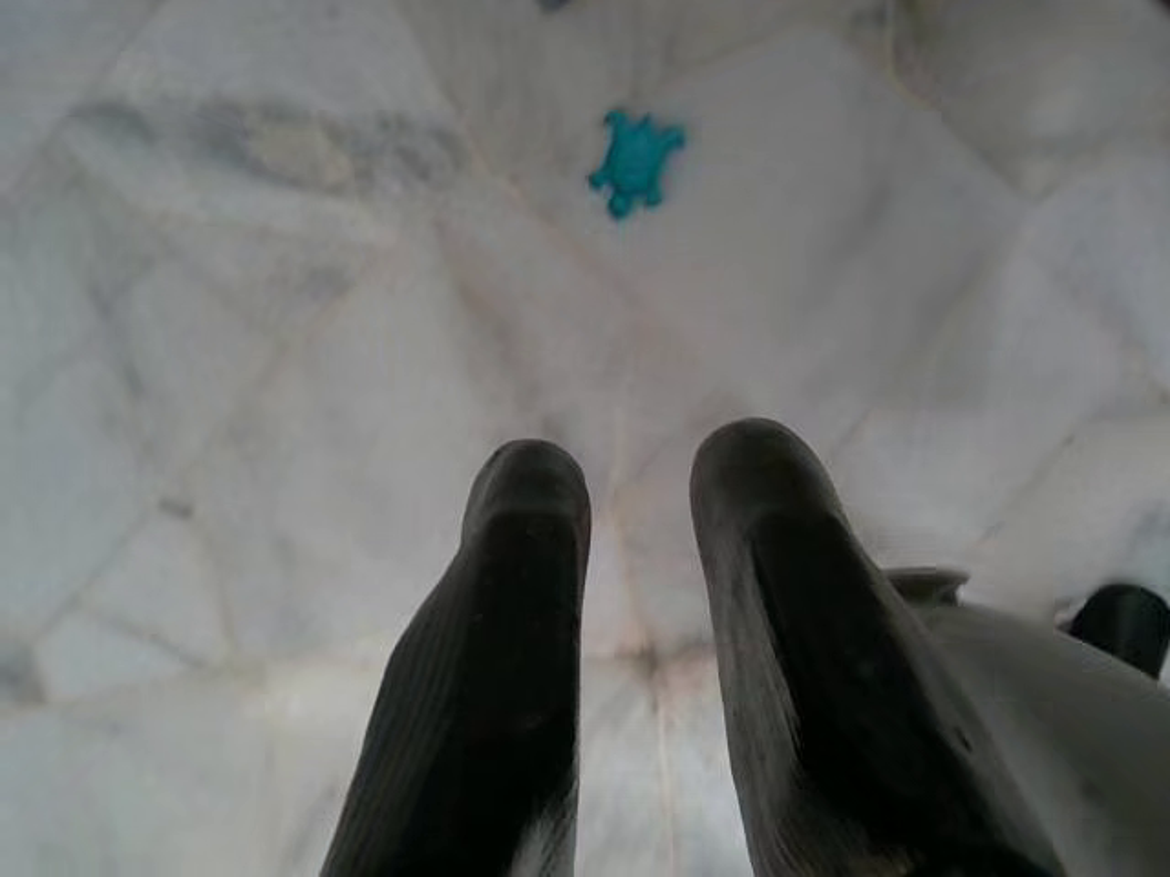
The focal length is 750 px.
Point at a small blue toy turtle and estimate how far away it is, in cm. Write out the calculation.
Pixel: (640, 147)
Opposite edges: (621, 220), (648, 116)
Apparent size = sqrt((648 - 621)^2 + (220 - 116)^2) = 107 px
True size ≈ 9.1 cm
Depth = focal length * true size / apparent size = 750 * 9.1 / 107 = 63.8 cm
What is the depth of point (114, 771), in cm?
72.2
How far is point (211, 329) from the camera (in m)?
0.687
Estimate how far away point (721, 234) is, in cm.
64.0
